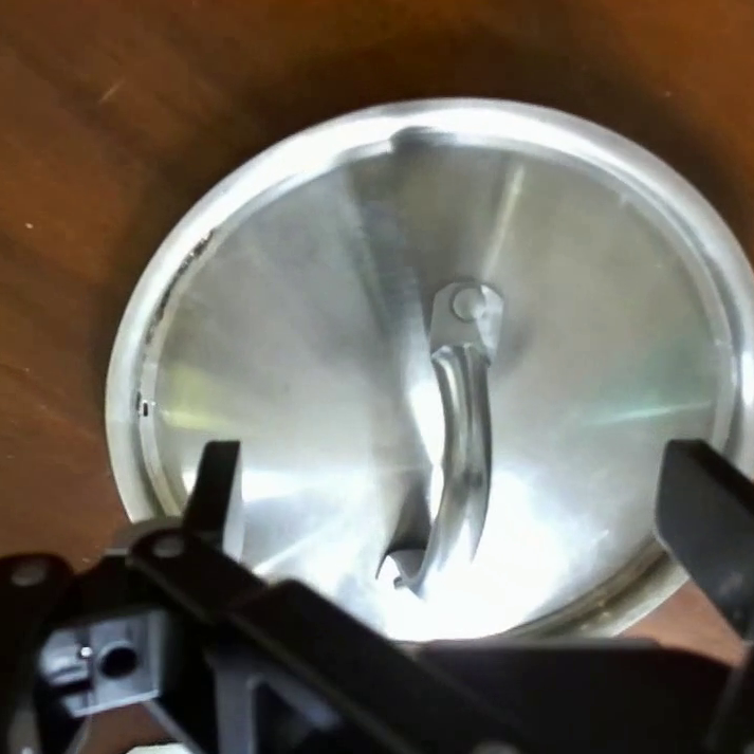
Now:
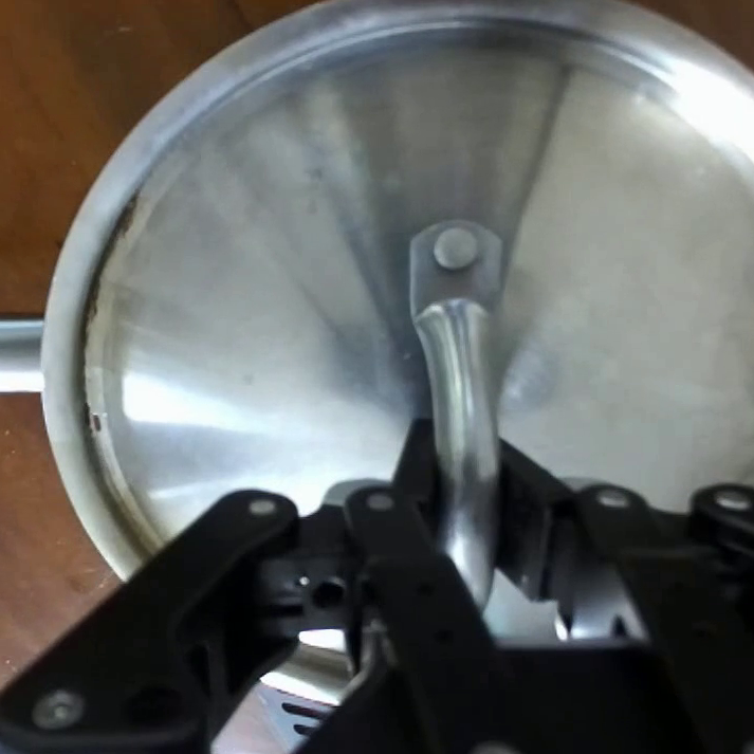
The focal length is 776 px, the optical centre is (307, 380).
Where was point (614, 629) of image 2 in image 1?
on the gripper
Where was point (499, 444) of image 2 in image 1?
moved
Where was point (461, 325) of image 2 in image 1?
moved
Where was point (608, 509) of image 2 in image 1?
on the gripper
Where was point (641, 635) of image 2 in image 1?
on the gripper
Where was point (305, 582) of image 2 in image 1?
on the gripper
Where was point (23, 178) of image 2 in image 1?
out of view
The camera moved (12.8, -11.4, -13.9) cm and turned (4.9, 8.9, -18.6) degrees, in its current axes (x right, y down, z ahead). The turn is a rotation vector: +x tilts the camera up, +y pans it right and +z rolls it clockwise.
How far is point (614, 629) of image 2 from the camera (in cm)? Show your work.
Same point in image 1: it moves with the camera, so can't triangulate
Depth by eye ≈ 9.5 cm
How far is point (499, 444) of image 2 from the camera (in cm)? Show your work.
Same point in image 1: it moved, so can't triangulate
Depth by eye ≈ 15.2 cm
